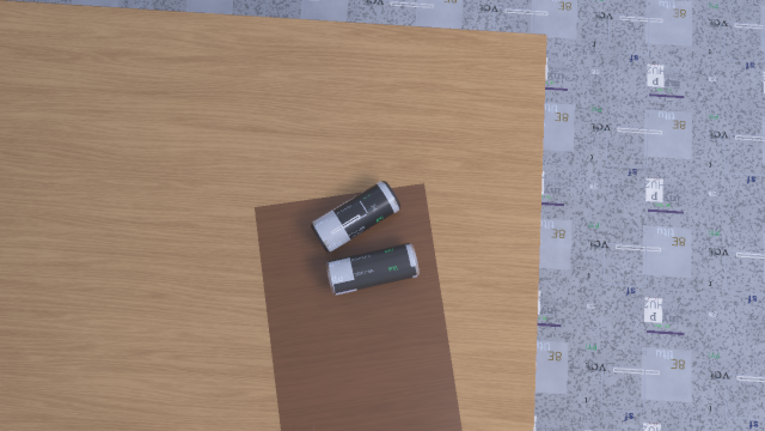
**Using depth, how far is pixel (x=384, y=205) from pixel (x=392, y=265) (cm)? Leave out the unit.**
9.1

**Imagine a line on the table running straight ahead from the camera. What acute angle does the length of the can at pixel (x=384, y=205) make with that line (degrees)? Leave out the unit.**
57

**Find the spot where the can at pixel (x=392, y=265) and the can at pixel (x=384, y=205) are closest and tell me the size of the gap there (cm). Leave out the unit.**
1.2

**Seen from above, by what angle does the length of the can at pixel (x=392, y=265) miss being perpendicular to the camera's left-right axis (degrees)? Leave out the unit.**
76

